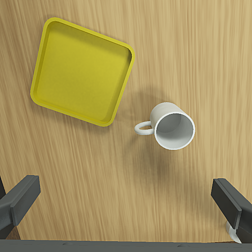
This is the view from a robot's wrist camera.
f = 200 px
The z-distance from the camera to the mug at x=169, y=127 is 0.443m.
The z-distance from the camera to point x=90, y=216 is 0.525m.
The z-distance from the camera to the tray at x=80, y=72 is 0.414m.
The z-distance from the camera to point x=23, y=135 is 0.462m.
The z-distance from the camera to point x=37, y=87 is 0.426m.
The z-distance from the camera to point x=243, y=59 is 0.402m.
